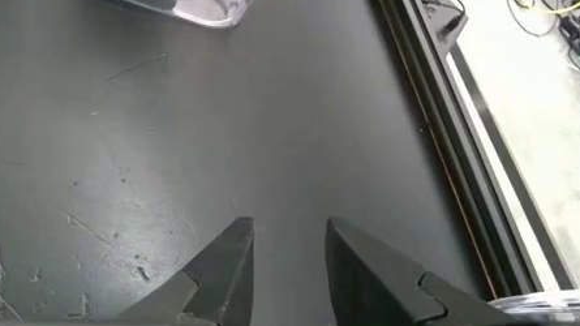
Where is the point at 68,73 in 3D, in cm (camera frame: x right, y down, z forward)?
(-11.7, -4.7, 21.1)

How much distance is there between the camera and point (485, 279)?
0.282 metres

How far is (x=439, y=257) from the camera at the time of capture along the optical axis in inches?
10.79

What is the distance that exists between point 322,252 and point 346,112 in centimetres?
9.8

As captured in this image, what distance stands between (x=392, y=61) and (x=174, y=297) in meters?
0.299

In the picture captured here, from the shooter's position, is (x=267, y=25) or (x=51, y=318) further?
(x=267, y=25)

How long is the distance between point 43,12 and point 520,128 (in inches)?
76.42

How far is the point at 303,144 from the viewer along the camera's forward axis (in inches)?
10.28

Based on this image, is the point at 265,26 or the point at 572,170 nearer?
the point at 265,26

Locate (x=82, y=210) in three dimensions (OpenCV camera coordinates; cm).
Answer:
(-9.8, 2.2, 19.0)

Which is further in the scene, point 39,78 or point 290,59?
point 290,59

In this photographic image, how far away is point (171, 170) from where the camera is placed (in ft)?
0.713

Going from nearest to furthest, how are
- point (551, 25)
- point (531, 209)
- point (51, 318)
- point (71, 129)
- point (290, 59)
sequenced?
point (51, 318)
point (71, 129)
point (290, 59)
point (531, 209)
point (551, 25)

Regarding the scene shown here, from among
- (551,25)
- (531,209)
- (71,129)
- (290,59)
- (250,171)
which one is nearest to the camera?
(71,129)

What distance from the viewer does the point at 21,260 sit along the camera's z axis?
0.562ft

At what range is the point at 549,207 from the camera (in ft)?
5.591

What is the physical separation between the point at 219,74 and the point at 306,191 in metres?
0.088

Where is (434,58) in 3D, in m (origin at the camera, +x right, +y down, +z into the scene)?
(0.107, -0.079, 0.325)

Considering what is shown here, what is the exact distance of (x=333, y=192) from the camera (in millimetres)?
257

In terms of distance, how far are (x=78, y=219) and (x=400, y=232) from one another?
0.186 m

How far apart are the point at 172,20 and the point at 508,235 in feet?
0.834

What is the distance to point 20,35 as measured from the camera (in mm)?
207

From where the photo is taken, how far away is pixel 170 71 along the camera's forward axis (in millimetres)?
239
